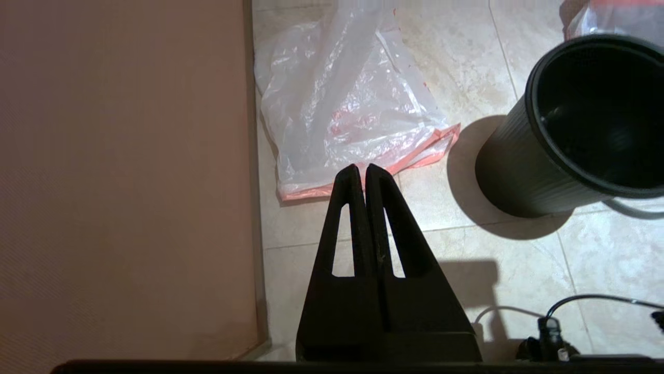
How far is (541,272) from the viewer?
2.190 ft

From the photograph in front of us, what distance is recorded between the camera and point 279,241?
69.4cm

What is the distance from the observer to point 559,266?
670mm

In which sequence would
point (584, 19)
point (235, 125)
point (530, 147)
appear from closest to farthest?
point (530, 147), point (235, 125), point (584, 19)

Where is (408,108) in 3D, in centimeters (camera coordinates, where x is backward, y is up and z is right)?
(-76.7, 18.4, 18.1)

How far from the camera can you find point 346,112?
2.403 feet

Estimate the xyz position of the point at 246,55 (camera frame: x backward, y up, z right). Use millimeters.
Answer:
(-748, 295, -181)

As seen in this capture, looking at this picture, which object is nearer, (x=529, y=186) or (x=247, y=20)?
(x=529, y=186)

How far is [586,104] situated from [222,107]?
654 millimetres

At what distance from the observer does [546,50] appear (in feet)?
2.667

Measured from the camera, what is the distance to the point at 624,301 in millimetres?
641

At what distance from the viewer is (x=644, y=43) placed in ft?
1.630

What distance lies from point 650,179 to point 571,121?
0.632 feet

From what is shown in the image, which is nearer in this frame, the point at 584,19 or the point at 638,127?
the point at 638,127

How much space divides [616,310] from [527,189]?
0.328m

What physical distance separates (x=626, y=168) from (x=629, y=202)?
191 mm

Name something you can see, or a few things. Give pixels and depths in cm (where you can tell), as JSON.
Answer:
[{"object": "reddish-brown wall", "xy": [124, 182]}, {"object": "new bag", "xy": [345, 104], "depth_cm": 72.9}]

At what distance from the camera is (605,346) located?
0.628 m
